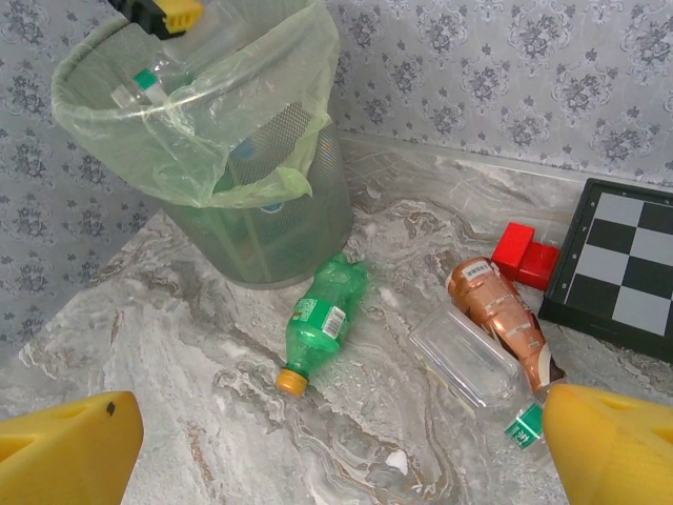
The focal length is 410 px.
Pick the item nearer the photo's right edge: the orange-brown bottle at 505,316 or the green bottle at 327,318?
The orange-brown bottle.
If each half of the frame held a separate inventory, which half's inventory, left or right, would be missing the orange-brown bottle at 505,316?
Left.
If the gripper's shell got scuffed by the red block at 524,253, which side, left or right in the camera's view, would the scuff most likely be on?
Right.
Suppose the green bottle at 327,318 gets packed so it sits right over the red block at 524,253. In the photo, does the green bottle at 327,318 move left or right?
Right.
